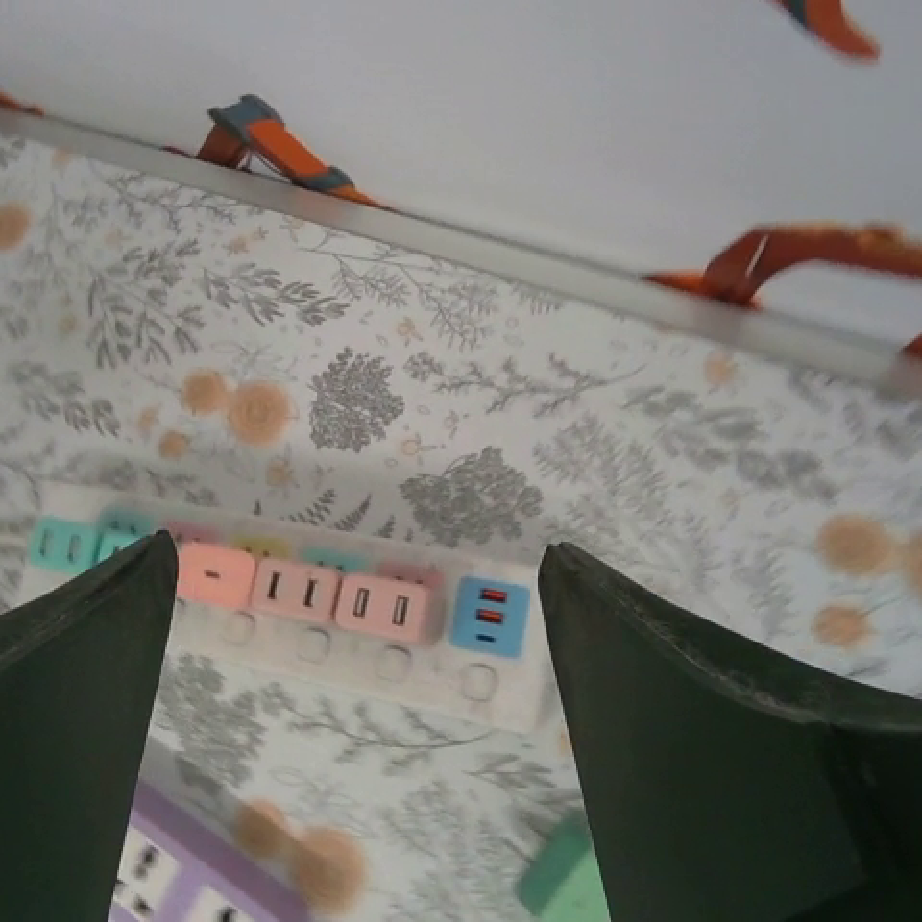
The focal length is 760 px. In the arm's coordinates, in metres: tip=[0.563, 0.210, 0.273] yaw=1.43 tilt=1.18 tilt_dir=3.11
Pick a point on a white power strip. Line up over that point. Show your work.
White power strip: pixel (490, 690)
Where the gripper would land: (489, 635)
Error right in the picture ≈ -0.001 m
Error up in the picture ≈ -0.024 m
Picture right, in the arm's axes = (cos(yaw), sin(yaw)) = (cos(1.43), sin(1.43)) = (0.140, 0.990)
Picture up, in the arm's axes = (-sin(yaw), cos(yaw)) = (-0.990, 0.140)
Move = error right * picture right + error up * picture up = -0.001 * (0.140, 0.990) + (-0.024) * (-0.990, 0.140) = (0.024, -0.004) m
New position = tip + move = (0.563, 0.210) + (0.024, -0.004) = (0.587, 0.206) m
Length of the move = sqrt(0.024^2 + (-0.004)^2) = 0.024 m
Already lined up (within 0.02 m)? 0.024 >= 0.02, so no
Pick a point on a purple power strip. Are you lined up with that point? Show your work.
Purple power strip: pixel (210, 863)
Where the gripper would land: (489, 635)
Error right in the picture ≈ -0.142 m
Error up in the picture ≈ -0.107 m
Picture right, in the arm's axes = (cos(yaw), sin(yaw)) = (cos(1.43), sin(1.43)) = (0.140, 0.990)
Picture up, in the arm's axes = (-sin(yaw), cos(yaw)) = (-0.990, 0.140)
Move = error right * picture right + error up * picture up = -0.142 * (0.140, 0.990) + (-0.107) * (-0.990, 0.140) = (0.086, -0.156) m
New position = tip + move = (0.563, 0.210) + (0.086, -0.156) = (0.649, 0.054) m
Length of the move = sqrt(0.086^2 + (-0.156)^2) = 0.178 m
Lined up (within 0.02 m)? 0.178 >= 0.02, so no
